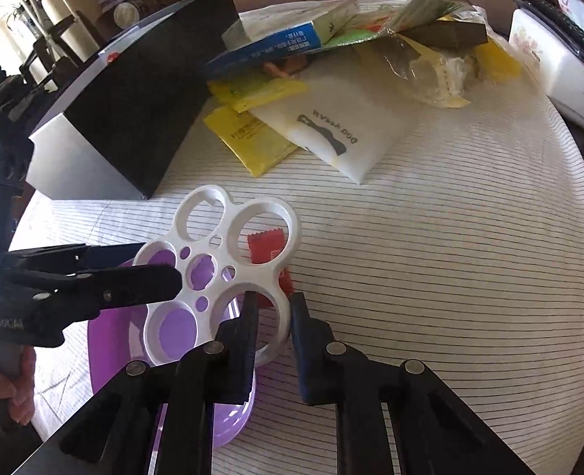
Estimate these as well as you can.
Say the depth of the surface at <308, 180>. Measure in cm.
17.7 centimeters.
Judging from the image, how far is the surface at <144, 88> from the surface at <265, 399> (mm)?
246 millimeters.
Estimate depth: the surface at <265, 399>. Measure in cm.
12.1 centimeters.
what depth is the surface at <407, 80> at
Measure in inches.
7.1 inches.
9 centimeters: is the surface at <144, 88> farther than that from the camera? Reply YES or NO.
YES.
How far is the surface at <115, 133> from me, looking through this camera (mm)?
150 millimeters.
